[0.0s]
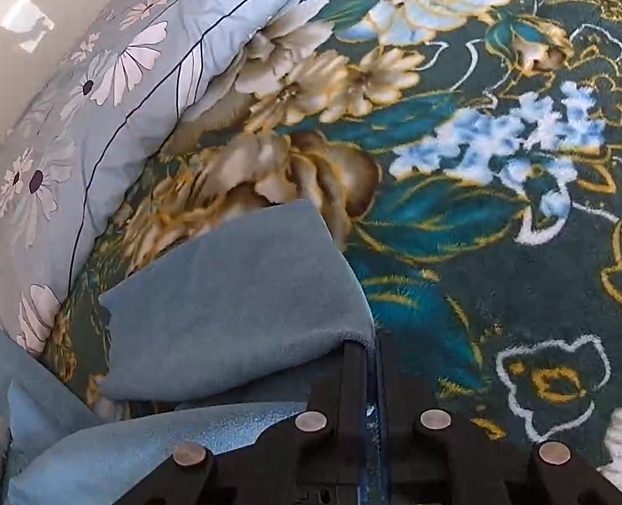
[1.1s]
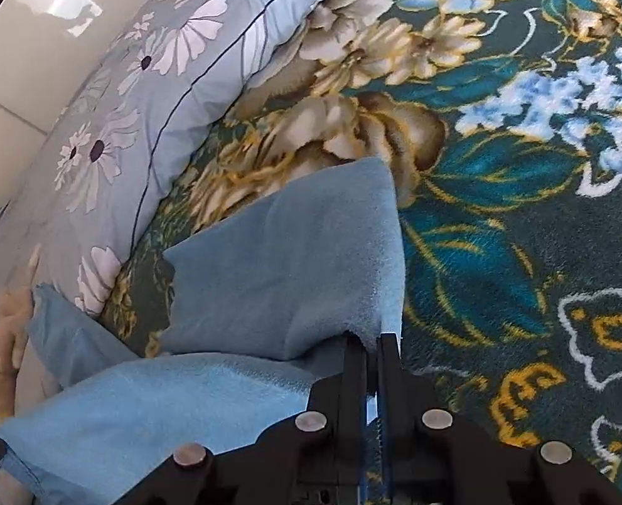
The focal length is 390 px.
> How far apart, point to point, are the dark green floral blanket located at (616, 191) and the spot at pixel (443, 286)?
0.105 m
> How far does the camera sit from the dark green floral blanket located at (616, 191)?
0.143 m
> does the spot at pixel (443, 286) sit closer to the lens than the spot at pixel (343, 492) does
no
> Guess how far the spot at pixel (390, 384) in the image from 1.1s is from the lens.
0.092 m
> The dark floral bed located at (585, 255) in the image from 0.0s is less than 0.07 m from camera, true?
no
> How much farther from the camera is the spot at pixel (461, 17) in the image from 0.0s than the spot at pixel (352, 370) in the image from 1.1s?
0.133 m
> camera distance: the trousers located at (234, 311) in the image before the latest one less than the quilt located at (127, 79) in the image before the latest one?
yes
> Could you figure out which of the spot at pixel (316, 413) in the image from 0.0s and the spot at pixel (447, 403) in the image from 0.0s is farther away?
the spot at pixel (447, 403) in the image from 0.0s
